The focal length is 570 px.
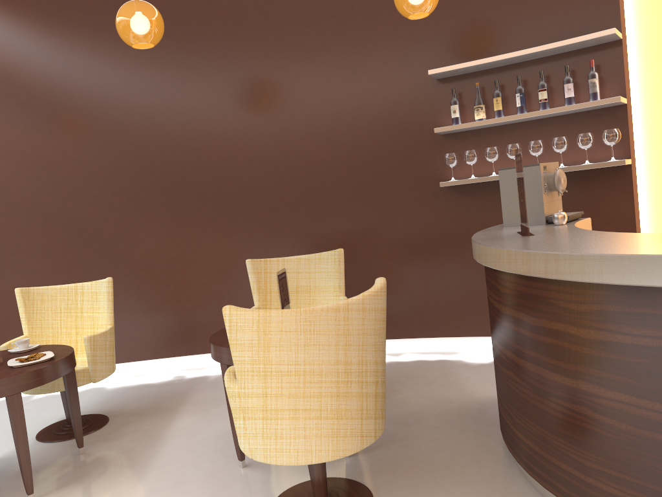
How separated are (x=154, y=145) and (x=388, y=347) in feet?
9.15

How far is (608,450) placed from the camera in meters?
2.02

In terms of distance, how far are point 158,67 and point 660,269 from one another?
455 centimetres

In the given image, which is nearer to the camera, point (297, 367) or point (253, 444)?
point (297, 367)

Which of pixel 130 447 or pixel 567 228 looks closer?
pixel 567 228

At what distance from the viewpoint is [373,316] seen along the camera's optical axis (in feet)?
7.68

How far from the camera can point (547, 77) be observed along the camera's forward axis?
4.28 m

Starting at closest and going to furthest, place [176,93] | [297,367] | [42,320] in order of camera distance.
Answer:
[297,367]
[42,320]
[176,93]

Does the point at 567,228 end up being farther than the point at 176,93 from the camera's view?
No

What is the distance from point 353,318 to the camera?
88.6 inches

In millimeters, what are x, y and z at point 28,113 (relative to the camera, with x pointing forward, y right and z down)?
(5156, -2718, -1212)

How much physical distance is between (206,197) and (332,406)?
3332 millimetres

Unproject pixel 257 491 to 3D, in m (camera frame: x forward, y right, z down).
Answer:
(2.83, -0.36, 1.20)

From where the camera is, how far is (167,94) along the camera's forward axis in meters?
5.13

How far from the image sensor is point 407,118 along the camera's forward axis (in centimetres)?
477

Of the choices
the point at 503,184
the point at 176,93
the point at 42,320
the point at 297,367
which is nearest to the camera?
the point at 297,367

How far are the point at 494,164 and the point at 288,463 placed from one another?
122 inches

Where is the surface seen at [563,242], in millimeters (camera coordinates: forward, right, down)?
(2275, 922, -22)

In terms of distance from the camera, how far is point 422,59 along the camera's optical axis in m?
4.68

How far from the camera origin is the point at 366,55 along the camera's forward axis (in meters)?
4.82

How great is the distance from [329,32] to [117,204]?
243 centimetres

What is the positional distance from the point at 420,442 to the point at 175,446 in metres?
1.50

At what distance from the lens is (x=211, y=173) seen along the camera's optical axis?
5.17 metres
